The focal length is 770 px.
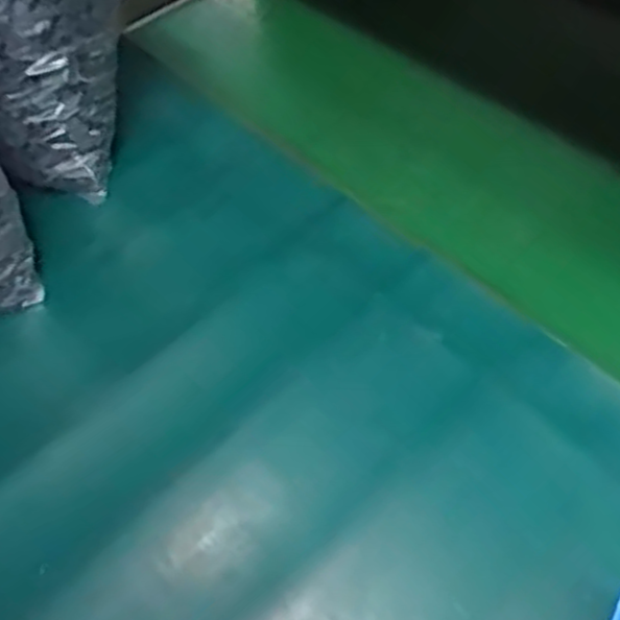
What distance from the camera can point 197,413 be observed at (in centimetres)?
42.7

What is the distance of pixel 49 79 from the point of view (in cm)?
49.1

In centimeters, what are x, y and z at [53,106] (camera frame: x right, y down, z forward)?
(-16.3, -13.1, 50.3)

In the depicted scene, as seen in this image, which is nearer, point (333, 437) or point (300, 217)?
point (333, 437)

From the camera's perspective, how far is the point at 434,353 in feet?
1.358

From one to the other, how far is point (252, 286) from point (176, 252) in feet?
0.206

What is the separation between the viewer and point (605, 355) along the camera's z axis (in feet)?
1.838

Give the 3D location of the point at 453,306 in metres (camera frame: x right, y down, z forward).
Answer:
(0.081, -0.002, 0.425)

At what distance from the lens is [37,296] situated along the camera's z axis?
487mm

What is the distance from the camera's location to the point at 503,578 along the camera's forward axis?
1.155ft

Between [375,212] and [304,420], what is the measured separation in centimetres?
15.1

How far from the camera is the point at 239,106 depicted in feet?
1.855

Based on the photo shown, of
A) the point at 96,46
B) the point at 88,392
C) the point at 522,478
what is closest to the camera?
the point at 522,478

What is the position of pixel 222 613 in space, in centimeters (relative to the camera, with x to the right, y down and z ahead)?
(-3.8, 13.6, 36.6)

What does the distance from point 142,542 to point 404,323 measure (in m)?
0.173

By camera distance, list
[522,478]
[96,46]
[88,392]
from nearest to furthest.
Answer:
[522,478], [88,392], [96,46]

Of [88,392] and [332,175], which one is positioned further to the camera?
[332,175]

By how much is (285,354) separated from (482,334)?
11.1cm

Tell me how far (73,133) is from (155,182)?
6.0 centimetres

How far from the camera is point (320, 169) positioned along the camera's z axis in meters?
0.526

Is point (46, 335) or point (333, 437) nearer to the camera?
point (333, 437)

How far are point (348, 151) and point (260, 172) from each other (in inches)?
2.75

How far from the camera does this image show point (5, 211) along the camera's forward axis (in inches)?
18.69
